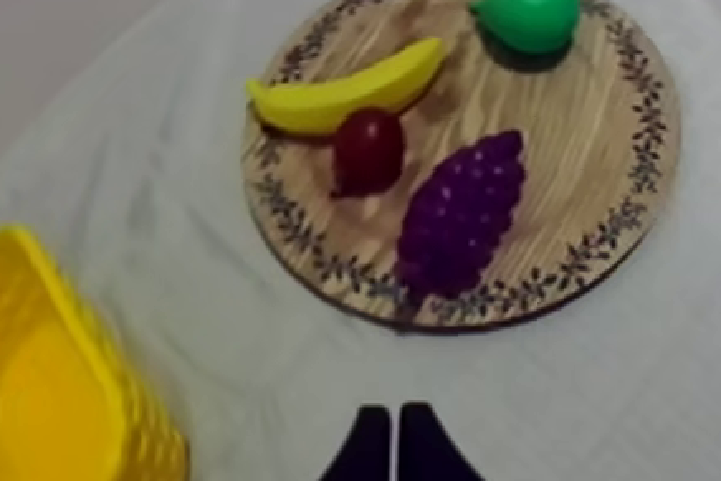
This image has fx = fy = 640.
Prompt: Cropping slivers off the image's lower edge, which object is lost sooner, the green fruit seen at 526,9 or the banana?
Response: The banana.

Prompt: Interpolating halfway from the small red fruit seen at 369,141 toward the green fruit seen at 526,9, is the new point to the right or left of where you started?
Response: Right.

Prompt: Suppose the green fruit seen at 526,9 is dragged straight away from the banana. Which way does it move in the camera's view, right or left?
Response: Right.

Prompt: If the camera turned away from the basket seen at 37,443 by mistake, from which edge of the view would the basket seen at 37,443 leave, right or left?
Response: Left.

